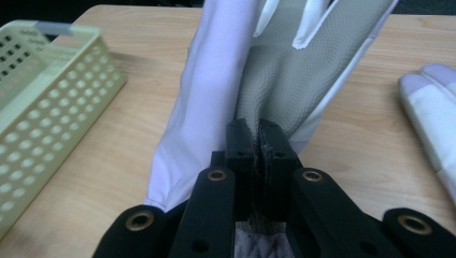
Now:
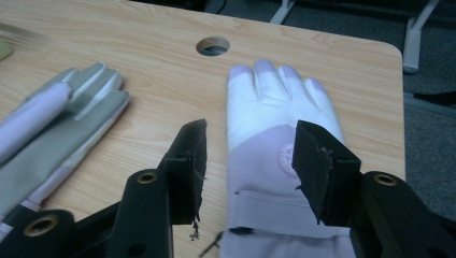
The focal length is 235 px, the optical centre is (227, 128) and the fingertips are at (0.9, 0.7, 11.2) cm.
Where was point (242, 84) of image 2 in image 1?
[436, 99]
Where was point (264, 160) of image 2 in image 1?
out of view
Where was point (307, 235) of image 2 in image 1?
out of view
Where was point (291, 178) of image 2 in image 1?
out of view
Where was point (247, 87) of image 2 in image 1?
[447, 102]
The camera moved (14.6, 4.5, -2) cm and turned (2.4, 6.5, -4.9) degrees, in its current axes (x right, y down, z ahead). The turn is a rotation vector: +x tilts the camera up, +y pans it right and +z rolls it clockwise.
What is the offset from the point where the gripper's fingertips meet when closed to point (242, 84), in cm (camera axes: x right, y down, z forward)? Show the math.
In image 1: (436, 99)
Lens distortion: small
With the camera's turn undone = (436, 99) rotated by (-2.4, -6.5, 4.9) degrees = (393, 126)
Disparity in x = 393 - 242 = 151 px
Pixels from centre = 393 - 227 = 166 px
Depth = (focal length * move right - pixels from centre * move ahead) / disparity = (235 * 14.6 - 166 * (-2)) / 151 = (3431 - (-332)) / 151 = 3763 / 151 = 24.9 cm
Right of the camera = (x - centre x) * depth / focal length = (242 - 227) * 24.9 / 235 = 1.6 cm
Down from the camera = (y - centre y) * depth / focal length = (84 - 128) * 24.9 / 235 = -4.7 cm
From the fingertips = (right, down, depth) - fingertips = (1.6, -4.7, 24.9) - (0.9, 0.7, 11.2) = (0.7, -5.4, 13.7) cm
Is that point where the fingertips would close? no
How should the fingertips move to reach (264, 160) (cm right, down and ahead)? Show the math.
In image 1: out of view, so can't triangulate
Depth ~ 18.7 cm
Right of the camera = (x - centre x) * depth / focal length = (264 - 227) * 18.7 / 235 = 2.9 cm
Down from the camera = (y - centre y) * depth / focal length = (160 - 128) * 18.7 / 235 = 2.5 cm
From the fingertips = (right, down, depth) - fingertips = (2.9, 2.5, 18.7) - (0.9, 0.7, 11.2) = (2.0, 1.8, 7.5) cm
Is that point where the fingertips would close? no
